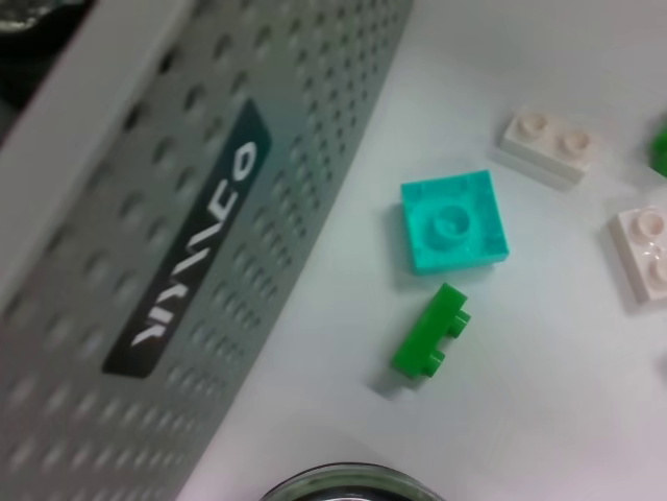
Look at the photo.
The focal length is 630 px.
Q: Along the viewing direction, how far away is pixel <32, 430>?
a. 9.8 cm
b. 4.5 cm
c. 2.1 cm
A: a.
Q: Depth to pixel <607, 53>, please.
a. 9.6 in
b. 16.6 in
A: a.
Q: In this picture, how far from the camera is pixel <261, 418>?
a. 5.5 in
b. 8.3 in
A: b.
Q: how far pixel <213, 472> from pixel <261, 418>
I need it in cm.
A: 2.3 cm
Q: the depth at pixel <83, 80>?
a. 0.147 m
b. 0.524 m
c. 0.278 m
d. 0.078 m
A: d.
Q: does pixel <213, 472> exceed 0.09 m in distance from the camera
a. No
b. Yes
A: b.
